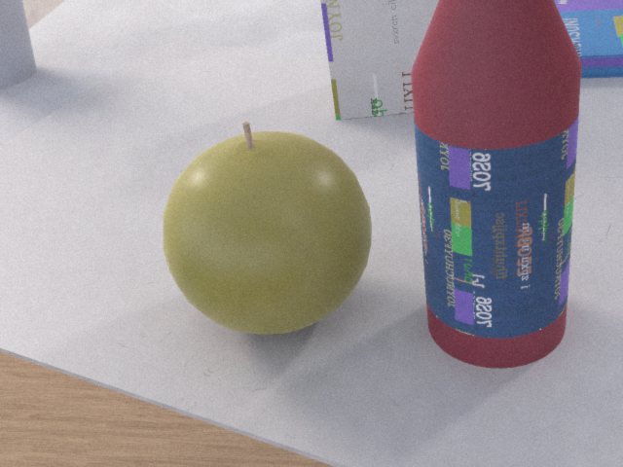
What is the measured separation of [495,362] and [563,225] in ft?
0.192

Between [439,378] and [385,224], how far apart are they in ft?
0.348

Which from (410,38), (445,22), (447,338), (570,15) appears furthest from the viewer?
(570,15)

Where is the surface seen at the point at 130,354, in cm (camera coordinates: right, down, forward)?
(-7.5, 5.0, 32.6)

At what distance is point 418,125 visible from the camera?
25.8 cm

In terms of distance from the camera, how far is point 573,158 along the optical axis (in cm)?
25.7

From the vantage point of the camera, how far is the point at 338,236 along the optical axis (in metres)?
0.286

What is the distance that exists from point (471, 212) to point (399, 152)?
0.184 m

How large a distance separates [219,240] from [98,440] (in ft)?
4.211

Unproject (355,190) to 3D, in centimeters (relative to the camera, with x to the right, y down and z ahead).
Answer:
(1.7, -1.7, 30.1)

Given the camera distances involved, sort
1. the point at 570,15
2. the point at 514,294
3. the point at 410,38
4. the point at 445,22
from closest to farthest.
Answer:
the point at 445,22
the point at 514,294
the point at 410,38
the point at 570,15

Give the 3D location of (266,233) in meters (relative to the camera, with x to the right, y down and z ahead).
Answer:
(-0.016, 0.000, 0.276)

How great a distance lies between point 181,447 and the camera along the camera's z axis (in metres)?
1.412

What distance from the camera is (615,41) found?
48.5 centimetres

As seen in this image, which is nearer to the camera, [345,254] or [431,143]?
[431,143]

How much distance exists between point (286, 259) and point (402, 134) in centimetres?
19.6

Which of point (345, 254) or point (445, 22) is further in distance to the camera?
point (345, 254)

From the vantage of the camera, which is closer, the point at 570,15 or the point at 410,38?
the point at 410,38

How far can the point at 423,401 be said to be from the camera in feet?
0.929

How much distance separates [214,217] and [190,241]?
0.046ft

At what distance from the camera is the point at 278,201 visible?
27.8 centimetres

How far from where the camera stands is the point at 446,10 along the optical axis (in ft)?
0.775

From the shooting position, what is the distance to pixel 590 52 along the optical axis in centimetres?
47.7
